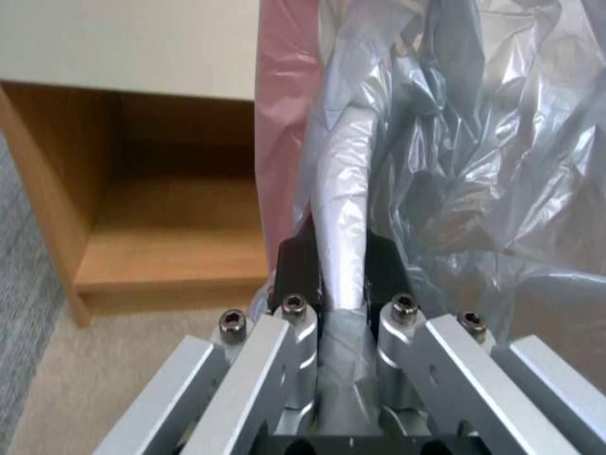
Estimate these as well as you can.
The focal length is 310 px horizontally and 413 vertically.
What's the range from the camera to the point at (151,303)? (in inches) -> About 18.3 in
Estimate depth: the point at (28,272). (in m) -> About 0.484 m
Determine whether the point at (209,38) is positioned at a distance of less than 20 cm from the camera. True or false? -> False
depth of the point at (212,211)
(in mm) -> About 531 mm
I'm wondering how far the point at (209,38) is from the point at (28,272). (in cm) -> About 44.3 cm
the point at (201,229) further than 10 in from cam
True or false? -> True
